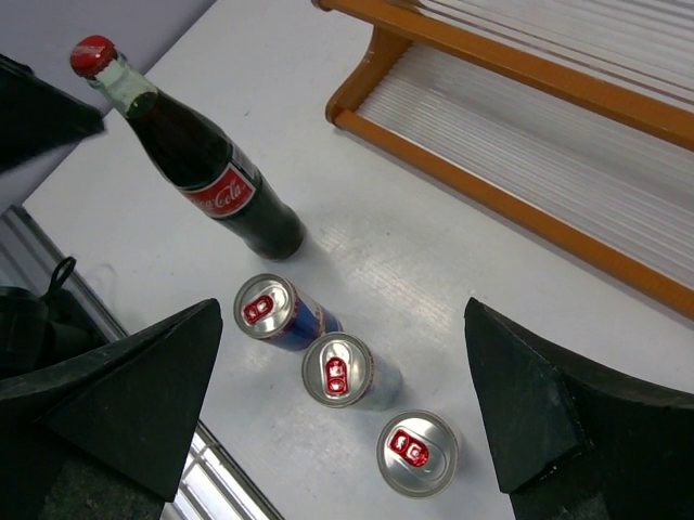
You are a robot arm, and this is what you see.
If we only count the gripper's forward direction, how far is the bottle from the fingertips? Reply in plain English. The axial distance from the jaws to the bottle is 0.180 m.
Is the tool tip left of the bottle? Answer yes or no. no
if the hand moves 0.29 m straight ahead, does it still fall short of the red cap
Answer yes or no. no
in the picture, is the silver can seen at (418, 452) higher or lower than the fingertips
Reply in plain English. In the picture, the silver can seen at (418, 452) appears lower than the fingertips.
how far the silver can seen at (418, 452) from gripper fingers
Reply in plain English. The separation between the fingertips and the silver can seen at (418, 452) measures 0.161 m.
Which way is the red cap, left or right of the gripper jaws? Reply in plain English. To center on the red cap, the arm must translate left.
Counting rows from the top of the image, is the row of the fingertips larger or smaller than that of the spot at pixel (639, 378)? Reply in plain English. The row number is smaller for the fingertips.
